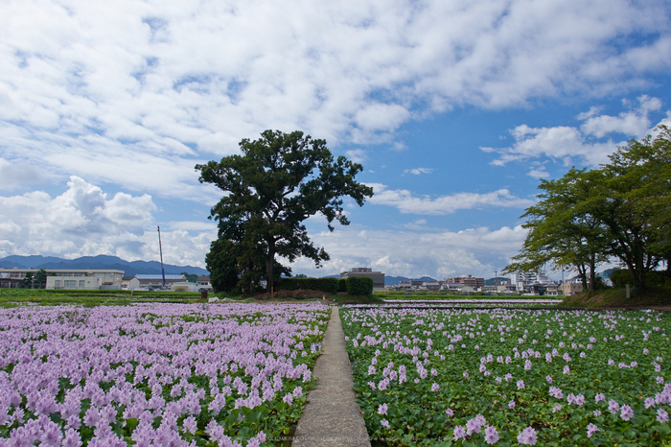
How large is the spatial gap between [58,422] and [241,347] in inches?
125

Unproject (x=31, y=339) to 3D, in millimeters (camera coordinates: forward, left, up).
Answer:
(7172, 5637, -2139)

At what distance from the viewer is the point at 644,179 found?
69.2ft

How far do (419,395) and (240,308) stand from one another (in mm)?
12969

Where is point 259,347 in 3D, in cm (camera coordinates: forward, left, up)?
(631, 124, -202)

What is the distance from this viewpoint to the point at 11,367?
4988 mm

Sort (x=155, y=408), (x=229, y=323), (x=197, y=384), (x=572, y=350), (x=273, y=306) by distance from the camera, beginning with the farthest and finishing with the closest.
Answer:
(x=273, y=306) > (x=229, y=323) > (x=572, y=350) > (x=197, y=384) > (x=155, y=408)

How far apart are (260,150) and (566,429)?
100 feet

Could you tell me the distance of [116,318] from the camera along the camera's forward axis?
10406mm

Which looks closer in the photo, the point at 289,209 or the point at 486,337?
the point at 486,337

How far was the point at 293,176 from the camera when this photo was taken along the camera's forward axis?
102 feet

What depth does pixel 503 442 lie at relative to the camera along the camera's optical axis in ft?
9.76

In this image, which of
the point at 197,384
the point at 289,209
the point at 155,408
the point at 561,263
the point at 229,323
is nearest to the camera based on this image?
the point at 155,408

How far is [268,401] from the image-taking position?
152 inches

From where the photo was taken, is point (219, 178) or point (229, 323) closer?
point (229, 323)

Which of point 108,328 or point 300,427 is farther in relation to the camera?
point 108,328

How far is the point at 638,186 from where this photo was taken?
2139 centimetres

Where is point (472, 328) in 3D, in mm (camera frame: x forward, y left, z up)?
(9617, -3393, -2607)

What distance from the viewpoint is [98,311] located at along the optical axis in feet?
41.3

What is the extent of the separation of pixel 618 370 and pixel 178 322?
30.1ft

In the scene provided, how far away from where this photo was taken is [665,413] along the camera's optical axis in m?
3.18

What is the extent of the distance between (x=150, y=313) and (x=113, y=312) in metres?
1.12

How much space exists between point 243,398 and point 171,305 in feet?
51.8
